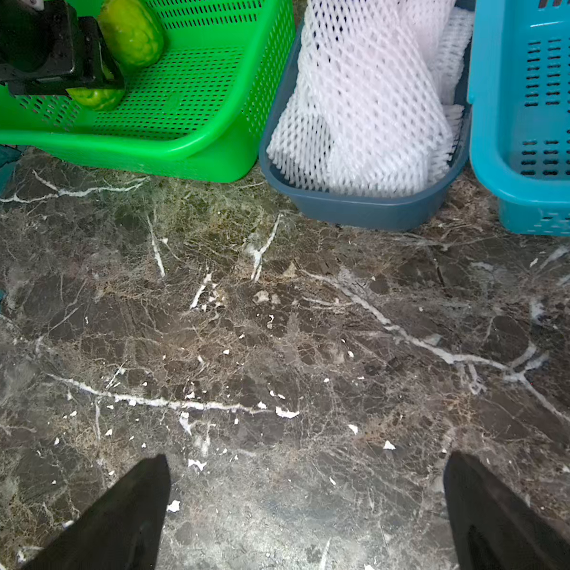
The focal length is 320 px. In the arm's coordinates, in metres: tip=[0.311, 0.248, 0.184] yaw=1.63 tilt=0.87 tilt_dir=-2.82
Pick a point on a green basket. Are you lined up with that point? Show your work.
Green basket: pixel (196, 93)
Spot straight below the gripper: (366, 445)
Offset right in the image ≈ -0.188 m
Offset up in the image ≈ 0.379 m
Image right, in the arm's axes = (cos(yaw), sin(yaw)) = (cos(1.63), sin(1.63)) = (-0.059, 0.998)
Image up, in the arm's axes = (-sin(yaw), cos(yaw)) = (-0.998, -0.059)
Move = offset right * image right + offset up * image up = -0.188 * (-0.059, 0.998) + 0.379 * (-0.998, -0.059) = (-0.367, -0.210) m
Target = tip + move = (0.311, 0.248) + (-0.367, -0.210) = (-0.056, 0.038) m
Length of the move = sqrt((-0.367)^2 + (-0.210)^2) = 0.423 m
Lined up (within 0.02 m)? 0.423 >= 0.02, so no
